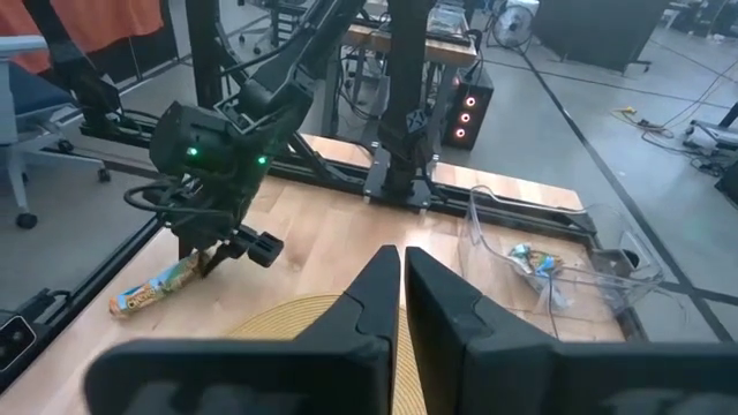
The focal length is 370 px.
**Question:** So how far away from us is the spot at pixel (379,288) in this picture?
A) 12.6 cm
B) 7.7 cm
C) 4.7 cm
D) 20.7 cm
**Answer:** B

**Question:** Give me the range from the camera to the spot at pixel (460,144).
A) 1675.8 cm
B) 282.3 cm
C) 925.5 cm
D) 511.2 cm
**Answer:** B

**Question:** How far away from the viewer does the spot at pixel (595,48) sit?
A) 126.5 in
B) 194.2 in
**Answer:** B

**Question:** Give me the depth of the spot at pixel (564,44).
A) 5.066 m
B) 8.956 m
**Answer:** A

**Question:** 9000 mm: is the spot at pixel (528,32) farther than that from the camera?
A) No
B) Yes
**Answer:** A

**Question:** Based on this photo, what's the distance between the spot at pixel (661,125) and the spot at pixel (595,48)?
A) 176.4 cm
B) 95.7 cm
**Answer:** A

